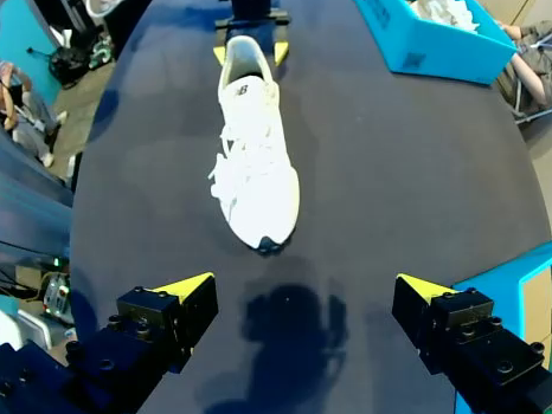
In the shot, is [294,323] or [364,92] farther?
[364,92]

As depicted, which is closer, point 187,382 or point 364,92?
point 187,382

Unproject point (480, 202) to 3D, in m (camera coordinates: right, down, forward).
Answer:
(0.347, 0.000, 0.324)

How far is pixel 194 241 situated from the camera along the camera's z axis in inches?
13.38

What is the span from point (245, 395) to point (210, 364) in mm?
66

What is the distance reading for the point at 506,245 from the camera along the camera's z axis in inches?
11.73

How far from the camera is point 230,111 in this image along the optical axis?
0.28 metres

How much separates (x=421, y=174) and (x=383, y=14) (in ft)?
1.14

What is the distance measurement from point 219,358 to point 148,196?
0.861 ft

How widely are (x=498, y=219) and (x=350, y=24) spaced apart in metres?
0.53

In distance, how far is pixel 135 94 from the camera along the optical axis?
0.43 meters

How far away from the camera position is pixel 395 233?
1.065 feet

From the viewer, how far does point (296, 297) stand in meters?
0.31

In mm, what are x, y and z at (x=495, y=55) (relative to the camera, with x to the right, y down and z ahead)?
(451, -314, 291)

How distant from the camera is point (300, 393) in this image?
27.4 cm

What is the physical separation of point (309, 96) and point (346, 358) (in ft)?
1.36

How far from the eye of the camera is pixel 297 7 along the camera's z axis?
479mm

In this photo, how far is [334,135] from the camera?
1.218 ft

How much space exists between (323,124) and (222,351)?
37.3cm

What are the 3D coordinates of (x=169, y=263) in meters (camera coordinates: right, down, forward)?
(-0.154, 0.082, 0.333)
